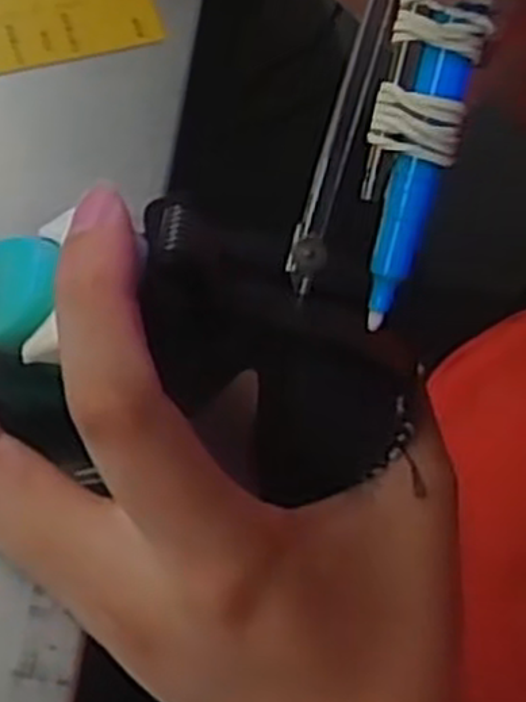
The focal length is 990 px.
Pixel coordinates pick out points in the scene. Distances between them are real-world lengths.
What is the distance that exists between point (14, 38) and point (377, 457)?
1.112 ft

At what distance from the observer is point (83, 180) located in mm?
465

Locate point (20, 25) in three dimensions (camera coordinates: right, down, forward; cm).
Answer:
(-12.4, -16.8, 48.1)

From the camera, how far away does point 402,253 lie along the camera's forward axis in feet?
0.67

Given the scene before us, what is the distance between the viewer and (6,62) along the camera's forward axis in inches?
18.63

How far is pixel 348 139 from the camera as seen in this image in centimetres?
20.0

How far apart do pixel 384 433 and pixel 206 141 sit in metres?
0.54

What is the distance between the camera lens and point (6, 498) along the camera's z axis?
196mm

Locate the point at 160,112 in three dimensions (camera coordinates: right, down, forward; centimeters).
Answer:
(-5.1, -11.9, 48.0)

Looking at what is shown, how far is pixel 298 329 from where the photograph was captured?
210 mm

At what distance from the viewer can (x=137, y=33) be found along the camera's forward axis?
1.616ft

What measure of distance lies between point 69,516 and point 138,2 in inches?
14.63

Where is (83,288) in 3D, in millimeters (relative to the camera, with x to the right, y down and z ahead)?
(-32, -11, 172)

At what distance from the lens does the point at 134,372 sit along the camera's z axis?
17.3 centimetres

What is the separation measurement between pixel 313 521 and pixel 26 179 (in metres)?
0.30

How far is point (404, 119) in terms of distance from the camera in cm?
19.5
